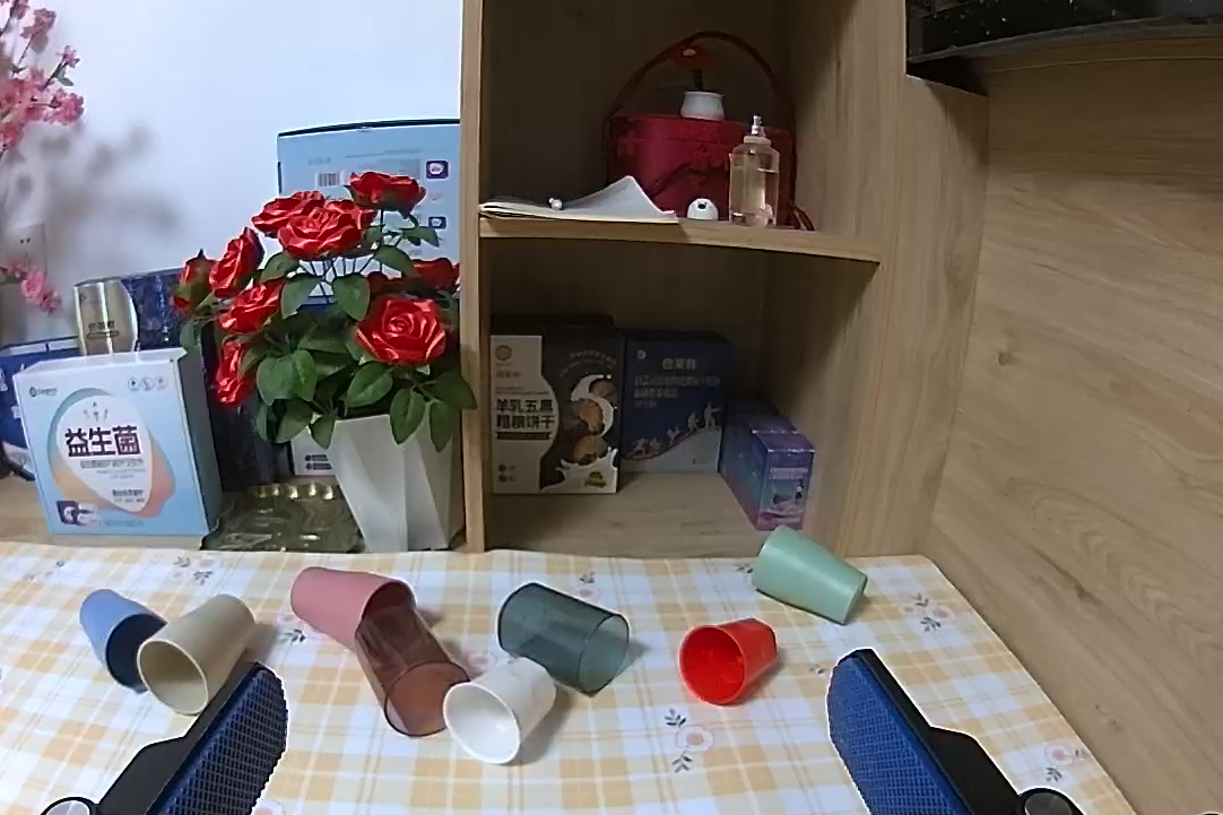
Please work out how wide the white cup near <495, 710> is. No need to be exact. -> Roughly 6 centimeters
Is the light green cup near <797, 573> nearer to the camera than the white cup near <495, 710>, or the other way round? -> The white cup
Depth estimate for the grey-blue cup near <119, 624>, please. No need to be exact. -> Roughly 50 centimeters
